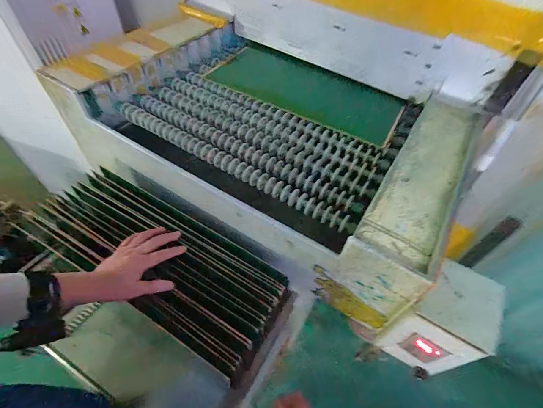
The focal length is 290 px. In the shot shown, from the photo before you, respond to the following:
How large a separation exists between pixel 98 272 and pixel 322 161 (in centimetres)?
50.8

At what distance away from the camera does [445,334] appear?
1.502 feet

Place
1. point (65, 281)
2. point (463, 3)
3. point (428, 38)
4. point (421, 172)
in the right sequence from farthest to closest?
point (428, 38) > point (463, 3) > point (421, 172) > point (65, 281)

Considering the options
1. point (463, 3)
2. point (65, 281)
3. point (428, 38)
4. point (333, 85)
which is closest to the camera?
point (65, 281)

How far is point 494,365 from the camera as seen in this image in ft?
4.359

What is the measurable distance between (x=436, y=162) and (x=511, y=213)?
0.493 m

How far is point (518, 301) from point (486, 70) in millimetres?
919

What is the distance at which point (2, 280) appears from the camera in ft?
1.399

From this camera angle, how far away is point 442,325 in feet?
1.488

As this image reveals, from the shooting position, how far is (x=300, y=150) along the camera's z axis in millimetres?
712

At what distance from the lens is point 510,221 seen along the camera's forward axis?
0.905 meters

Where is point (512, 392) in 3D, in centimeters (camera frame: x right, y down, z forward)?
(108.9, 84.8, 126.4)

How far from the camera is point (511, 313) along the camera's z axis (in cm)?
114.9

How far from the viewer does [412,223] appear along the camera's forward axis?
51.1 centimetres

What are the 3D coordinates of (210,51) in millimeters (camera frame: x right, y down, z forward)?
(-190, -478, 944)

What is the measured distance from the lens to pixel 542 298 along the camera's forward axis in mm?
1049

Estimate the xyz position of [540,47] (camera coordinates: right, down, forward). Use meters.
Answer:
(0.585, -0.340, 0.622)

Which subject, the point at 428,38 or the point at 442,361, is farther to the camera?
the point at 428,38

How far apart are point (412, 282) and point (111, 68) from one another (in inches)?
34.81

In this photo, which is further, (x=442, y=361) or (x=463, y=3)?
(x=463, y=3)

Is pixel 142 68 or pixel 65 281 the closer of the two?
pixel 65 281

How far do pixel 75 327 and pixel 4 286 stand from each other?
0.563m

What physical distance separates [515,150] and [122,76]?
1078mm
